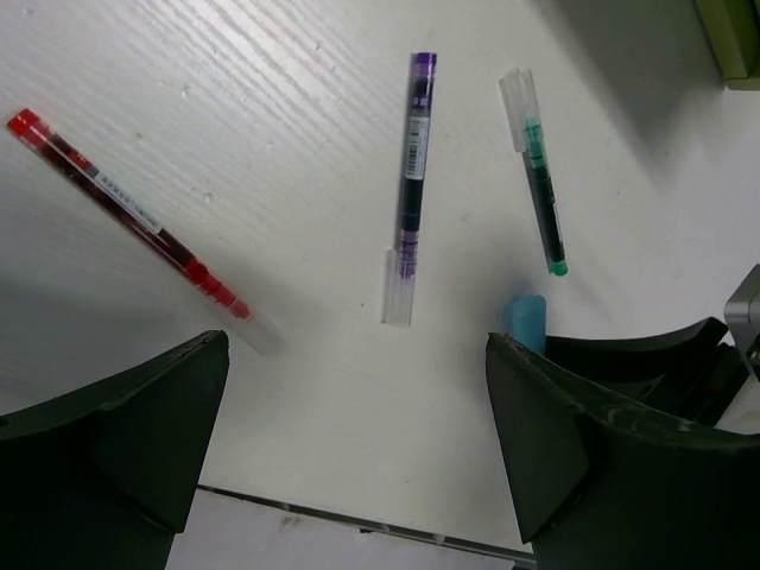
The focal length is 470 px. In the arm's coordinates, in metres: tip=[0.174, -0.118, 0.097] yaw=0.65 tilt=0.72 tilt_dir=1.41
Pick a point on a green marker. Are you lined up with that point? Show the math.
Green marker: at (518, 92)
Where the gripper would land if it went straight down: (260, 261)
Offset right in the image ≈ 0.147 m
Offset up in the image ≈ 0.073 m
Image right, in the arm's axes = (cos(yaw), sin(yaw)) = (cos(0.65), sin(0.65)) = (0.796, 0.605)
Image up, in the arm's axes = (-sin(yaw), cos(yaw)) = (-0.605, 0.796)
Move = offset right * image right + offset up * image up = 0.147 * (0.796, 0.605) + 0.073 * (-0.605, 0.796) = (0.073, 0.147) m
New position = tip + move = (0.174, -0.118) + (0.073, 0.147) = (0.247, 0.029) m
Distance to move = sqrt(0.073^2 + 0.147^2) = 0.164 m
Lined up (within 0.02 m)? 0.164 >= 0.02, so no
